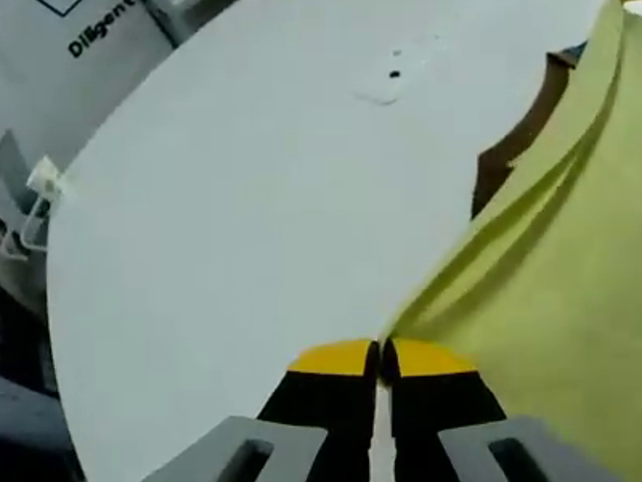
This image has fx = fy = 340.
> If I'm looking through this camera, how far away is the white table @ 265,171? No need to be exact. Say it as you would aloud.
Two hundred sixty-eight millimetres.
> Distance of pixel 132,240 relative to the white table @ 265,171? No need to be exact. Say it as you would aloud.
One hundred seventy millimetres.
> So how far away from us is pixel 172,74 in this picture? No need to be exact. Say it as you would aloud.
Five hundred twenty-eight millimetres.
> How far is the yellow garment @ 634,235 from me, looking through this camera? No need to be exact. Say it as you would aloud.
One hundred nine millimetres.
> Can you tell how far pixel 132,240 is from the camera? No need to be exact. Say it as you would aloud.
Three hundred sixteen millimetres.
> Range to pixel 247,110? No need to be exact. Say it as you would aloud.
Three hundred twenty-nine millimetres.
